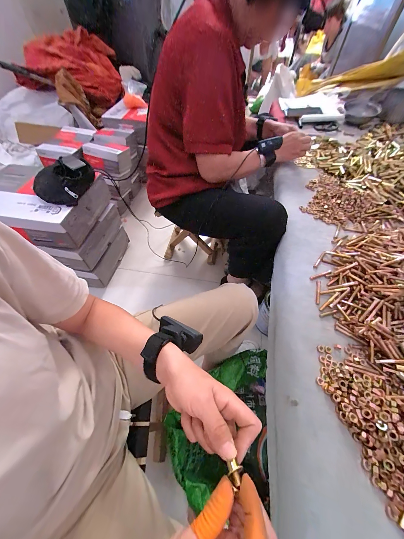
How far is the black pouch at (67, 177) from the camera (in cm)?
73.6
